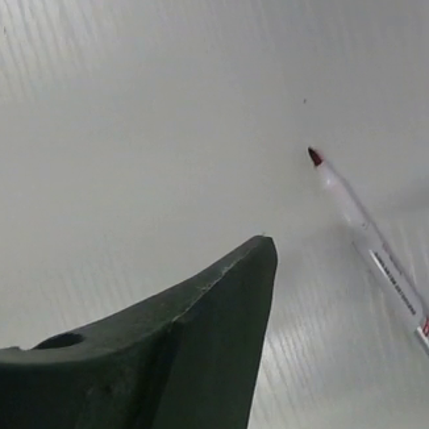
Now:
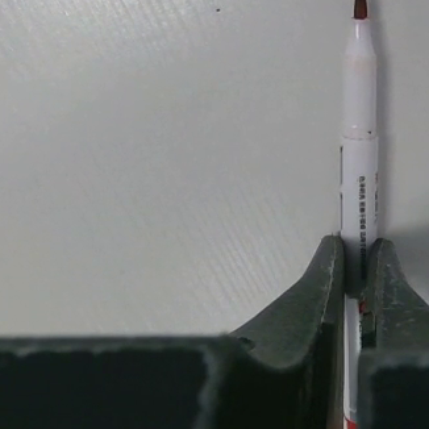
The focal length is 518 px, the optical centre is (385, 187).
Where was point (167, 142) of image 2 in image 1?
[247, 191]
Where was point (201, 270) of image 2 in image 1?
hidden
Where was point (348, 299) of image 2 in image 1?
on the gripper
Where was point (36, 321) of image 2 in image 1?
hidden
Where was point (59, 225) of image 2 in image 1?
[133, 253]
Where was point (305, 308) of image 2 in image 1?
on the gripper
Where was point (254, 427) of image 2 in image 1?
on the gripper
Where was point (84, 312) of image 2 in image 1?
hidden
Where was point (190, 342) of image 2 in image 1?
on the gripper
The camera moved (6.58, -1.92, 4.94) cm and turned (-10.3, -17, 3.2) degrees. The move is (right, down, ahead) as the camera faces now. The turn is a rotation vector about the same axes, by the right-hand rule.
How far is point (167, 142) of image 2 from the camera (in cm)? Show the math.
In image 1: (247, 191)
Lens distortion: small
Without the rotation = (247, 191) rotated by (10.3, 17, -3.2) degrees = (401, 101)
Shift in x = 401 − 167 = 234 px
Pixels from centre = 401 − 385 = 16 px
Depth = (focal length × move right − pixels from centre × move ahead) / shift = (518 × 6.58 − 16 × 4.94) / 234 = (3408.44 − 79.04) / 234 = 3329.4 / 234 = 14.2 cm
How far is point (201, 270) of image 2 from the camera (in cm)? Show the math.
In image 1: hidden, so can't triangulate
Depth ≈ 15.5 cm
